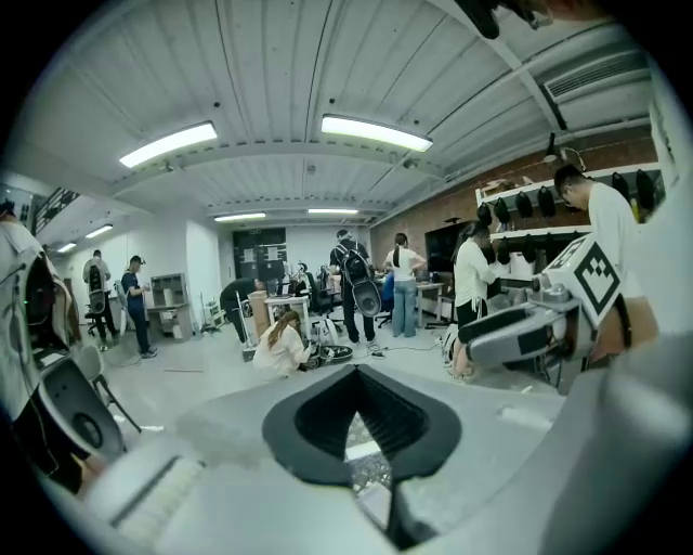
the depth at the spot at pixel (x=197, y=301)? Answer: 2.36 meters.
the depth at the spot at pixel (x=255, y=223)? Answer: 3.77 meters.
the depth at the spot at pixel (x=242, y=241)? Answer: 3.87 meters.
